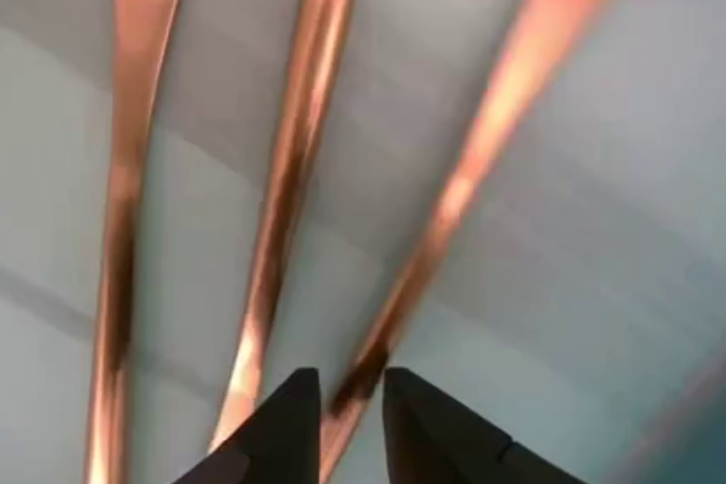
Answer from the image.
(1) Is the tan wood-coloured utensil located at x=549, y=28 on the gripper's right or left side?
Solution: right
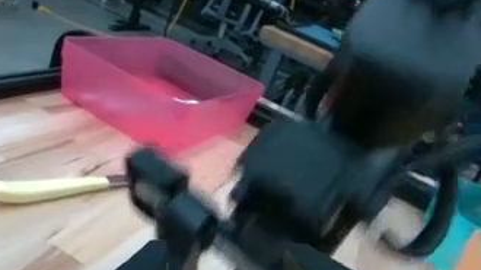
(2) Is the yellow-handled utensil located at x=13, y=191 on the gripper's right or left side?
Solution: left
